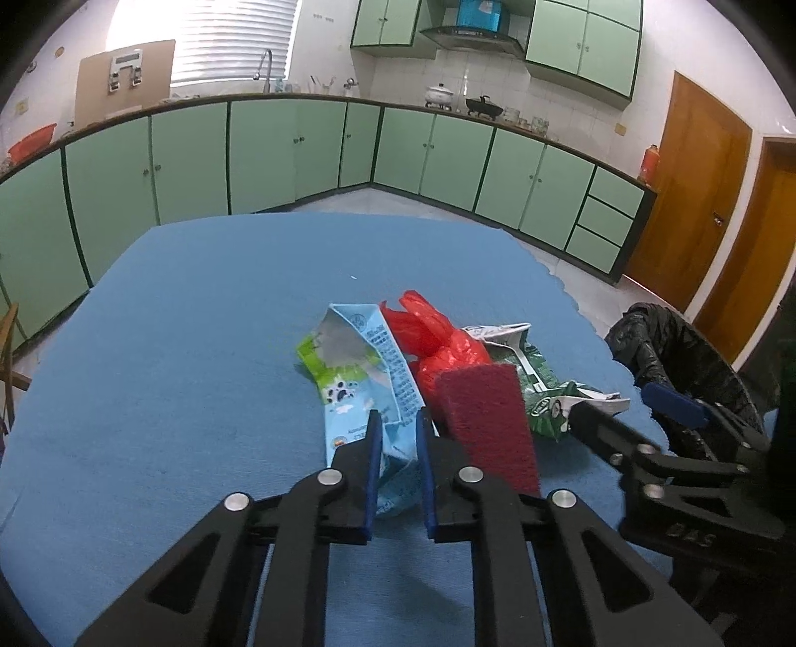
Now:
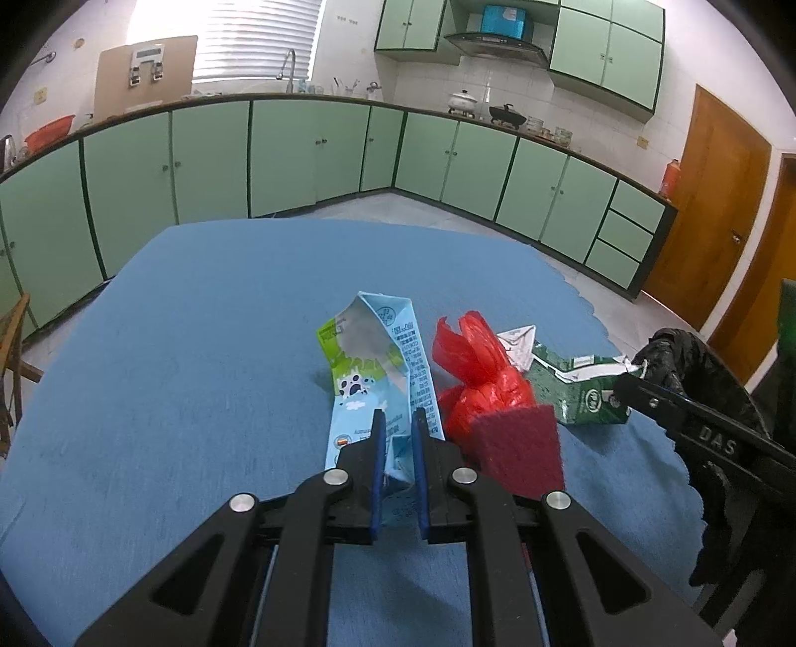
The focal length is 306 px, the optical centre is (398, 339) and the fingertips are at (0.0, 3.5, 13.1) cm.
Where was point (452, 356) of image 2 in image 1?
[403, 333]
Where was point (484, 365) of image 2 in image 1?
[435, 333]
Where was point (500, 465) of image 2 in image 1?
[463, 418]
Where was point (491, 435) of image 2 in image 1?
[452, 391]
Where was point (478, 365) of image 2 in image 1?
[430, 335]
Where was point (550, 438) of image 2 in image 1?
[513, 395]
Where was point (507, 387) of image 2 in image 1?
[461, 347]
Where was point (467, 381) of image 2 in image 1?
[423, 352]
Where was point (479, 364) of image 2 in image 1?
[431, 334]
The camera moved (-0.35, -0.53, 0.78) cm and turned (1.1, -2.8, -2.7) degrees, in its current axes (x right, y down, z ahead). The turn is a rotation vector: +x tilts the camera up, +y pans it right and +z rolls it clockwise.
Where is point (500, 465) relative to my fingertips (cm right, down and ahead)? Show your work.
Match in image 1: (463, 418)
Lens distortion: too large to triangulate
Depth by eye ≈ 12.6 cm
Right of the camera ≈ 4.7 cm
Down from the camera ≈ 5.7 cm
From the fingertips = (right, down, depth) − fingertips = (4.7, 5.7, 12.6) − (0.0, 3.5, 13.1) = (4.7, 2.2, -0.5) cm
Between the fingers? no
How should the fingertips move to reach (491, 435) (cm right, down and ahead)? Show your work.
Match in image 1: (452, 391)
Lens distortion: too large to triangulate
Depth by eye ≈ 13.2 cm
Right of the camera ≈ 4.3 cm
Down from the camera ≈ 4.4 cm
From the fingertips = (right, down, depth) − fingertips = (4.3, 4.4, 13.2) − (0.0, 3.5, 13.1) = (4.3, 0.9, 0.1) cm
Between the fingers? maybe
